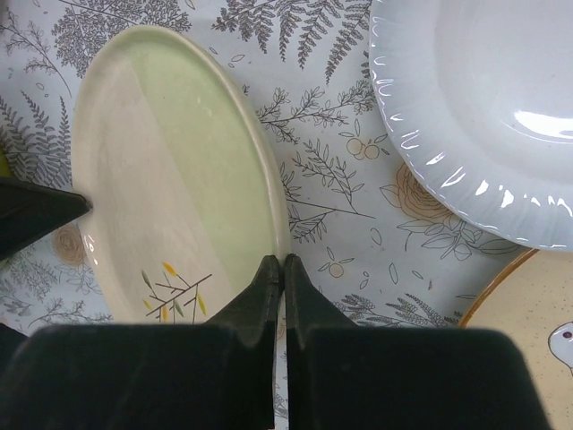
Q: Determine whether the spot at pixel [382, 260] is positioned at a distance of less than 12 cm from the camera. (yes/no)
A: No.
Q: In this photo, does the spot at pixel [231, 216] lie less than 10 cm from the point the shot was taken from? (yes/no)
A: No.
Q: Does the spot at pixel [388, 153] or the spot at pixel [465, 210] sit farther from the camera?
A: Looks like the spot at pixel [388, 153].
